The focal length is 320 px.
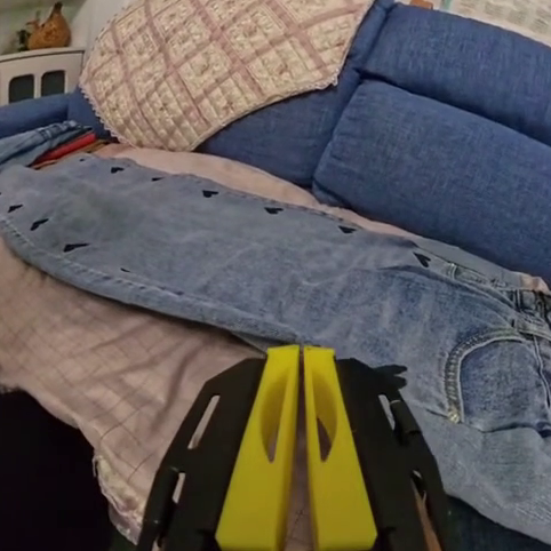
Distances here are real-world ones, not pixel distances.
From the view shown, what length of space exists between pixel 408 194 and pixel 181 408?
1.133m

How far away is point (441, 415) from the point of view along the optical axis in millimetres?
436

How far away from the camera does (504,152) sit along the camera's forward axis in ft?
3.492

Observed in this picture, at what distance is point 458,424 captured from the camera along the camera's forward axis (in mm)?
416

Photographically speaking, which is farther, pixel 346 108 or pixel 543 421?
pixel 346 108

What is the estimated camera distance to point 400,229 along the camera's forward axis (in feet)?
4.198

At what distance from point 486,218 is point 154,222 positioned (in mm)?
1180

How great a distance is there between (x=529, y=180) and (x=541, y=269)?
0.354 metres

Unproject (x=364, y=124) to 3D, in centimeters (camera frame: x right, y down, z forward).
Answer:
(34.8, -65.4, 130.3)

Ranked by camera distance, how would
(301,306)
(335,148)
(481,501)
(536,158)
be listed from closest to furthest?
(481,501) < (301,306) < (536,158) < (335,148)

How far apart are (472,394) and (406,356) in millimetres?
144

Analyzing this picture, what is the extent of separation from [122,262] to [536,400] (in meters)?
1.010

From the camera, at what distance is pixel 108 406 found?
478mm

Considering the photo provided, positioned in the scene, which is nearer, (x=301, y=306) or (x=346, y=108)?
(x=301, y=306)

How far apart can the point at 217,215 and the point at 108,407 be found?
2.687ft

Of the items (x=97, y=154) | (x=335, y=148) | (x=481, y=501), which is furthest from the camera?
(x=97, y=154)

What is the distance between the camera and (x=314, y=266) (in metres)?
0.829

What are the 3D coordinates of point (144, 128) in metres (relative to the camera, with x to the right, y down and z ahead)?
(-0.751, -0.863, 1.761)

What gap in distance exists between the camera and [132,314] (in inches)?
26.96

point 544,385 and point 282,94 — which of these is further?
point 282,94

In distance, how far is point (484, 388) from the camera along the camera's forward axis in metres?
0.463

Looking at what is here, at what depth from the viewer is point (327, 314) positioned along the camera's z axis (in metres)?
0.694

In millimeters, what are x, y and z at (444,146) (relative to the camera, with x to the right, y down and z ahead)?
(631, -538, 1149)
